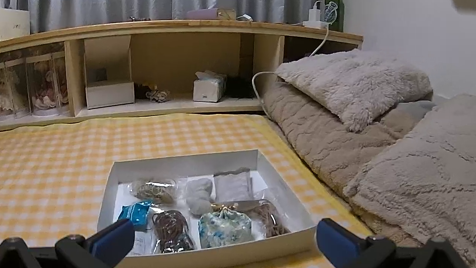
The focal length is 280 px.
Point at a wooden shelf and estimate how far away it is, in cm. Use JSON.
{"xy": [165, 25], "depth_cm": 76.9}
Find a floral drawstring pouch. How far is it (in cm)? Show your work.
Position in the image: (224, 227)
Edges: (198, 231), (251, 222)
Apparent size = √((251 - 198)² + (231 - 222)²) = 54 px
Physical size ≈ 7.9 cm
Distance from the camera = focal length · physical size / apparent size = 280 · 7.9 / 54 = 41.0 cm
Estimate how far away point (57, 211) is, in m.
0.463
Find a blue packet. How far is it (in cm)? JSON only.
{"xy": [135, 212], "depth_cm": 44.8}
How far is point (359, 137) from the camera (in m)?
0.585
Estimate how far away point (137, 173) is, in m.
0.567
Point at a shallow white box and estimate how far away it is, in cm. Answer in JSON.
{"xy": [229, 253], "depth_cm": 35.7}
